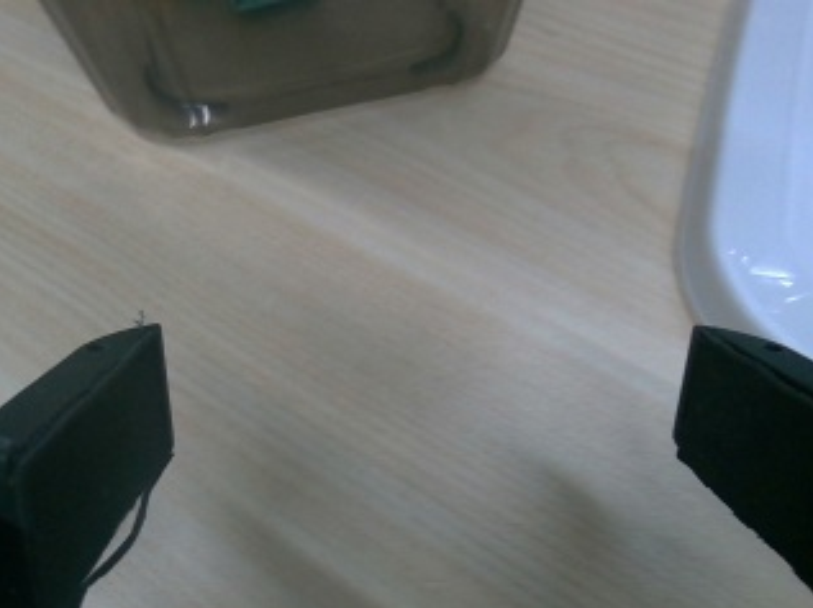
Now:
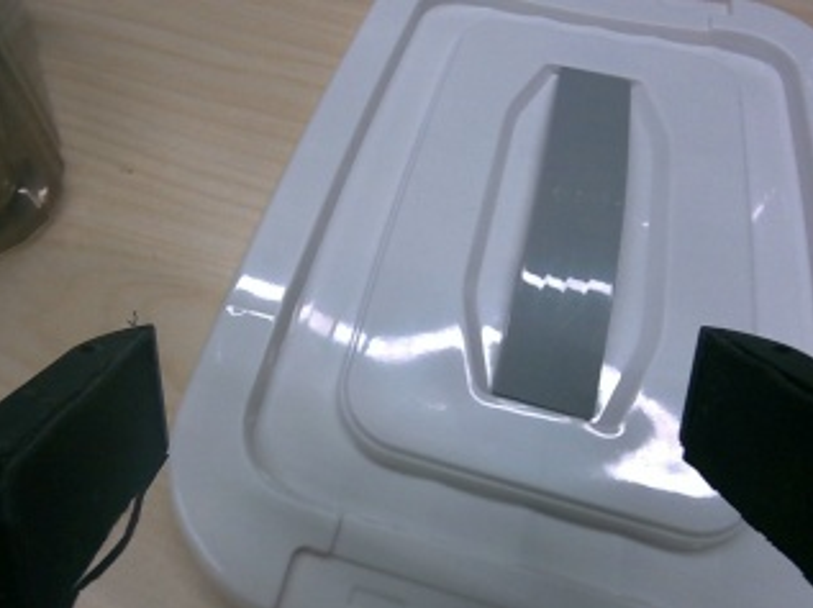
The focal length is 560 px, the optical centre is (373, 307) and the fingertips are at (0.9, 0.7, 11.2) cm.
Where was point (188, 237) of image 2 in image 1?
[630, 95]
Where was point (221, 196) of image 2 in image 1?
[652, 65]
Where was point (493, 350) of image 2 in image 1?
out of view
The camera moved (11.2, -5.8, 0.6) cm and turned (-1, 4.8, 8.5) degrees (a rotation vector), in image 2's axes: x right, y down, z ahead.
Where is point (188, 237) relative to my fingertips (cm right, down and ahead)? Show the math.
In image 1: (630, 95)
Lens distortion: small
Corrected for the turn = (630, 95) rotated by (1, -4.8, -8.5) degrees = (543, 59)
Disparity in x = 543 - 188 = 355 px
Pixels from centre = 543 - 373 = 170 px
Depth = (focal length × move right - pixels from centre × move ahead) / disparity = (560 × 11.2 - 170 × 0.6) / 355 = (6272 - 102) / 355 = 6170 / 355 = 17.4 cm
Right of the camera = (x - centre x) × depth / focal length = (188 - 373) × 17.4 / 560 = -5.7 cm
Down from the camera = (y - centre y) × depth / focal length = (237 - 307) × 17.4 / 560 = -2.2 cm
From the fingertips = (right, down, depth) - fingertips = (-5.7, -2.2, 17.4) - (0.9, 0.7, 11.2) = (-6.6, -2.9, 6.2) cm
Between the fingers? no
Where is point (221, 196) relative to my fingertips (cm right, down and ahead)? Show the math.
In image 1: (652, 65)
Lens distortion: small
Corrected for the turn = (652, 65) rotated by (1, -4.8, -8.5) degrees = (560, 28)
Disparity in x = 560 - 221 = 339 px
Pixels from centre = 560 - 373 = 187 px
Depth = (focal length × move right - pixels from centre × move ahead) / disparity = (560 × 11.2 - 187 × 0.6) / 339 = (6272 - 112.2) / 339 = 6159.8 / 339 = 18.2 cm
Right of the camera = (x - centre x) × depth / focal length = (221 - 373) × 18.2 / 560 = -4.9 cm
Down from the camera = (y - centre y) × depth / focal length = (196 - 307) × 18.2 / 560 = -3.6 cm
From the fingertips = (right, down, depth) - fingertips = (-4.9, -3.6, 18.2) - (0.9, 0.7, 11.2) = (-5.8, -4.3, 7.0) cm
Between the fingers? no
